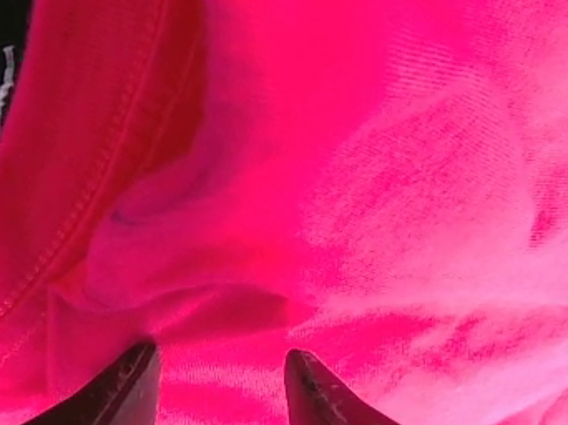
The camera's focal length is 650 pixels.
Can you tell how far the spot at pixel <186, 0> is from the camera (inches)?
It's about 4.4 in away.
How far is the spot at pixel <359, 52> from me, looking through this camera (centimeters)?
Maybe 12.4 cm.
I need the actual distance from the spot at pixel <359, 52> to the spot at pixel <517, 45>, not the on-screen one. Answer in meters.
I get 0.037 m.
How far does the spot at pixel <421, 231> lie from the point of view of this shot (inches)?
Around 5.9 in.
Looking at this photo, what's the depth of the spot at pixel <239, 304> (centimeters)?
Its depth is about 14.5 cm.
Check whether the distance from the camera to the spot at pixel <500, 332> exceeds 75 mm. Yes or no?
yes
